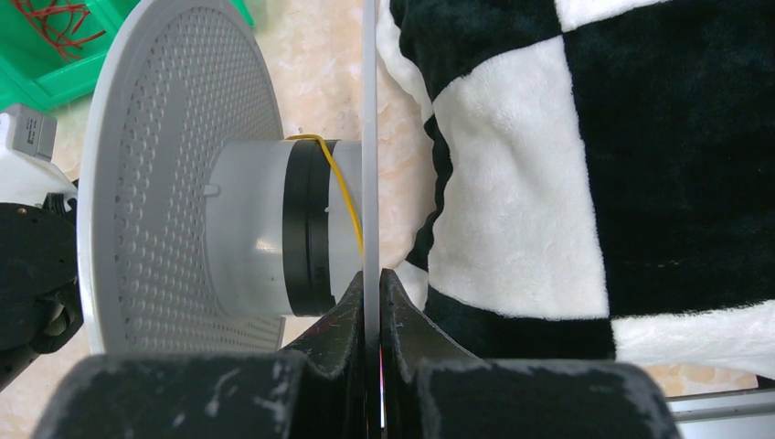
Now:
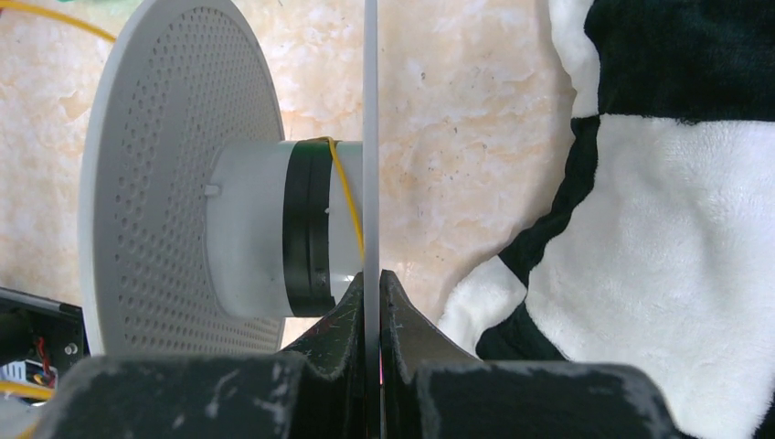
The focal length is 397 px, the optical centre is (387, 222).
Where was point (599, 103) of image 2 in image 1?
[431, 101]
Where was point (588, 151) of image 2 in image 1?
[440, 142]
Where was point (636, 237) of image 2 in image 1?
[472, 173]
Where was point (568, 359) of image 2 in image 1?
[467, 303]
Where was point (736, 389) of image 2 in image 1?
[577, 256]
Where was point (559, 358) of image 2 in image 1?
[461, 308]
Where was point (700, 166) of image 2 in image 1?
[484, 98]
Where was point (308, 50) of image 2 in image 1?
hidden
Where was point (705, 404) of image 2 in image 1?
[566, 281]
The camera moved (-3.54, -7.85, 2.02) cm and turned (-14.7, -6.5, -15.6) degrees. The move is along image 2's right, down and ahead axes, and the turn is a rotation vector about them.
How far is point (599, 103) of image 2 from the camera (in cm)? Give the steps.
In image 1: (431, 101)
Lens distortion: small
Corrected for the turn = (431, 101) rotated by (14.7, 6.5, 15.6) degrees = (536, 0)
Shift in y = 0 - 103 = -103 px
Pixels from centre = 0 - 222 = -222 px
Depth = (focal length * move down - pixels from centre * move ahead) / shift = (397 * (-7.85) - (-222) * 2.02) / (-103) = (-3116.45 - (-448.44)) / (-103) = -2668.01 / (-103) = 25.9 cm
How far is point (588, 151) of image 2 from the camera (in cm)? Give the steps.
In image 1: (440, 142)
Lens distortion: small
Corrected for the turn = (440, 142) rotated by (14.7, 6.5, 15.6) degrees = (530, 52)
Shift in y = 52 - 151 = -99 px
Pixels from centre = 52 - 222 = -170 px
Depth = (focal length * move down - pixels from centre * move ahead) / shift = (397 * (-7.85) - (-170) * 2.02) / (-99) = (-3116.45 - (-343.4)) / (-99) = -2773.05 / (-99) = 28.0 cm
